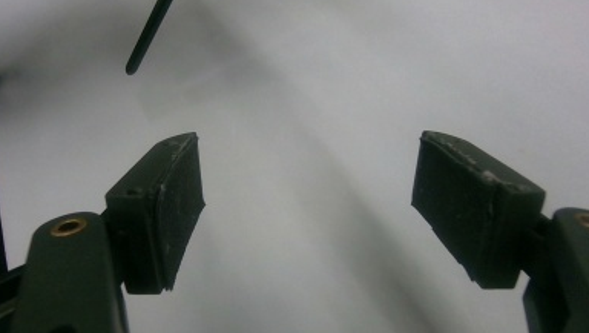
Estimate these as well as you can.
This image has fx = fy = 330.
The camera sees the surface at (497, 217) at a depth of 7.1 cm.
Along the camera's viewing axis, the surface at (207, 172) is 17.5 cm out.
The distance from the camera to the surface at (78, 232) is 6.5 cm.
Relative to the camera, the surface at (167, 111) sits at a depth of 20.3 cm.
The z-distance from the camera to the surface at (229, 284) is 14.5 cm.
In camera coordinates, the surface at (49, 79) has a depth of 24.7 cm.
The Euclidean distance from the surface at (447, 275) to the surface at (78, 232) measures 12.4 cm.
